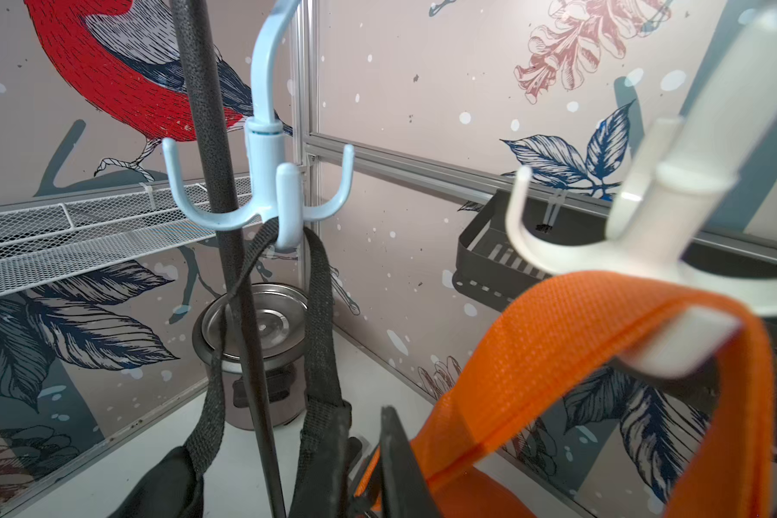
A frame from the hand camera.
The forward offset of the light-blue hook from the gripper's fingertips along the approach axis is 0.067 m.
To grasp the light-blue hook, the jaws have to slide left.
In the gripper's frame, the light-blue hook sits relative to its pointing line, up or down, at 0.052 m up.
